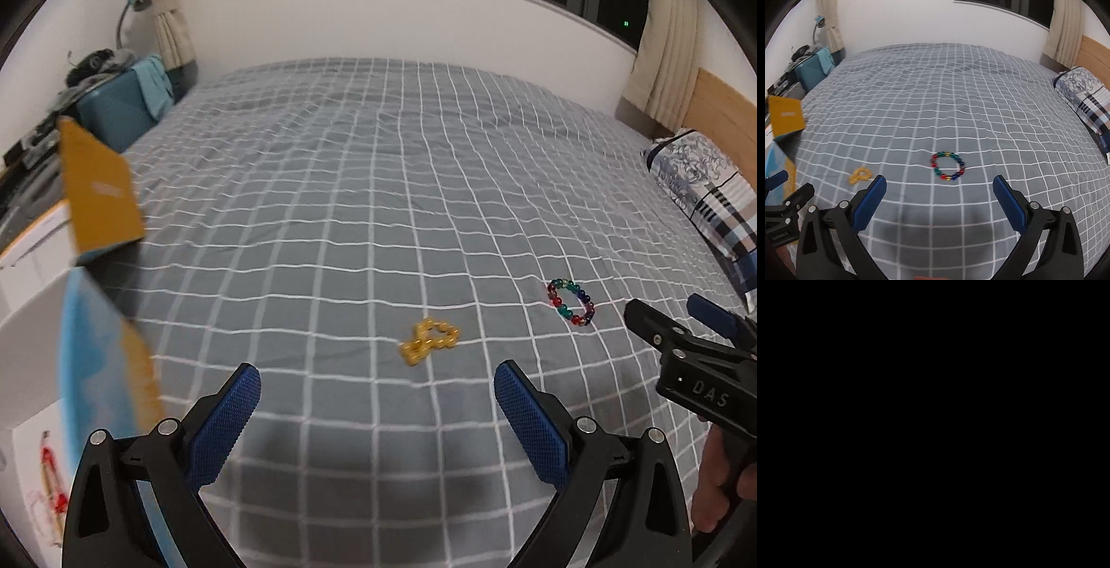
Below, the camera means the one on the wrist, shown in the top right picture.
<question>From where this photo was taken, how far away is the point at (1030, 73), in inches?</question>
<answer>That's 25.2 inches.</answer>
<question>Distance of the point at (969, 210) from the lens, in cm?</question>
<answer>It's about 19.3 centimetres away.</answer>
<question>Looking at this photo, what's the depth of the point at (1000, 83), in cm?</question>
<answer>The point at (1000, 83) sits about 54.3 centimetres away.</answer>
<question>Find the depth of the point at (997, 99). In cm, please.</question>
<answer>About 44.3 centimetres.</answer>
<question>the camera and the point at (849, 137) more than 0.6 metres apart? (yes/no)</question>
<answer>No</answer>
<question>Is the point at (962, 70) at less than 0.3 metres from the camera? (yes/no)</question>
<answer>No</answer>
